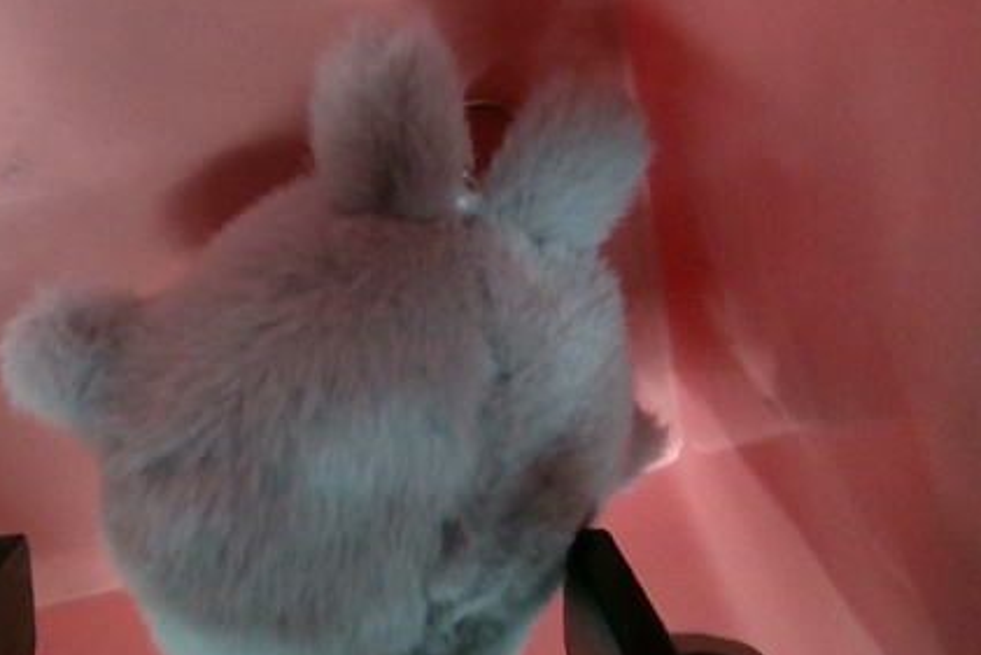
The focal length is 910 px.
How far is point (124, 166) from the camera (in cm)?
15.6
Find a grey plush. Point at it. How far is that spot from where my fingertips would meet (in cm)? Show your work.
Where the fingertips would meet: pixel (298, 546), depth ≈ 16.4 cm
Grey plush: pixel (353, 425), depth ≈ 11.6 cm
Ahead = object depth - fingertip depth = 11.6 - 16.4 = -4.8 cm
Right of the fingertips ≈ 1.0 cm
Down from the fingertips ≈ -3.3 cm
Straight-line distance = sqrt(ahead^2 + right^2 + down^2) = sqrt((-4.8)^2 + 1.0^2 + (-3.3)^2) = 5.9 cm
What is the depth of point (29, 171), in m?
0.16
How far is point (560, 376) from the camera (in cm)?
12.5
